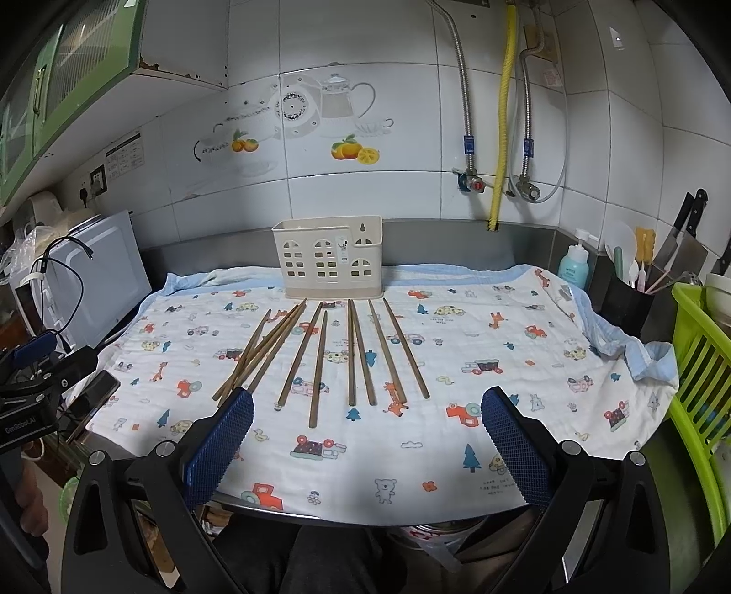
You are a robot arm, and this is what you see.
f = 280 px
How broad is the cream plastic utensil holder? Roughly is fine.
189 mm

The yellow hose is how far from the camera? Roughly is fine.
401 mm

